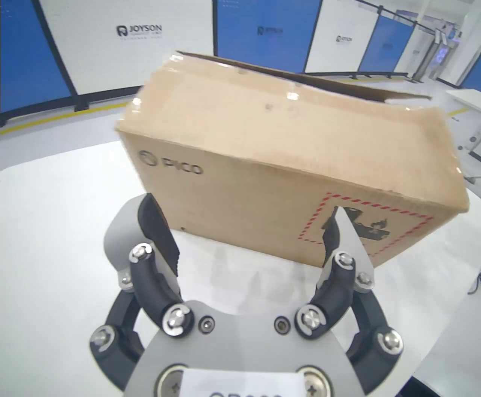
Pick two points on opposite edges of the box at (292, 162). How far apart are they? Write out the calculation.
Real span ≈ 23.6 cm
Edges: (275, 255), (309, 76)
Span in pixels = sqrt((309 - 275)^2 + (255 - 76)^2) = 182 px
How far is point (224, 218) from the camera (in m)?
0.219
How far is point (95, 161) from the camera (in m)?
0.360
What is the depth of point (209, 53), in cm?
194.9
